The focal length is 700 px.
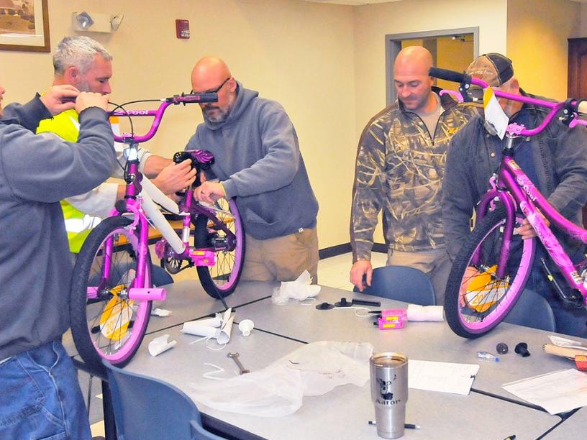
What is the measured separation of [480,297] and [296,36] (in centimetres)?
458

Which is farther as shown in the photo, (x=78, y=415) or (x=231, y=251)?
(x=231, y=251)

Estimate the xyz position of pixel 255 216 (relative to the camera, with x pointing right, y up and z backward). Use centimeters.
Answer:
(-17, 2, -315)

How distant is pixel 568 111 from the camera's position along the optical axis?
201 cm

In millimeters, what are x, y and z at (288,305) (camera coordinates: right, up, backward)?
(-20, -339, -2816)

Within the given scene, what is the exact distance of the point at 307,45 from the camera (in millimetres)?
6511

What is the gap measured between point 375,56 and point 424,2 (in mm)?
723

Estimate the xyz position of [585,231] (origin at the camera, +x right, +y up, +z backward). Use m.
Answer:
(0.84, -0.03, -1.99)

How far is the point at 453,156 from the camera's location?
2.74m

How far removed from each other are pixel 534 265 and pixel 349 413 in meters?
1.19

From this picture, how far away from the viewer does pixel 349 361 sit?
213 centimetres

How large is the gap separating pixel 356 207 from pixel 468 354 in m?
1.10

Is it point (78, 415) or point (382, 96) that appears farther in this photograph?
point (382, 96)

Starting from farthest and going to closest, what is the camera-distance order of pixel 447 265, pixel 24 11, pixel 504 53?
pixel 504 53, pixel 24 11, pixel 447 265

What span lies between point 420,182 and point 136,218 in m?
1.29

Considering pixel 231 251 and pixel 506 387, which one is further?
pixel 231 251

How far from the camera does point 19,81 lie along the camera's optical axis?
4.64 metres

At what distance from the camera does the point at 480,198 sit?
2.73m

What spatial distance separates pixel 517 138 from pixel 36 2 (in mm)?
3484

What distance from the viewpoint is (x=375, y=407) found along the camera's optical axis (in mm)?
1706

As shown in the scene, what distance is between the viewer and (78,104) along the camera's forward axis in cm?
226

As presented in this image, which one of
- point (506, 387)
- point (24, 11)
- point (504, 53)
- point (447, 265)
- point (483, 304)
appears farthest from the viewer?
point (504, 53)

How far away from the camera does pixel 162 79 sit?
17.9 ft
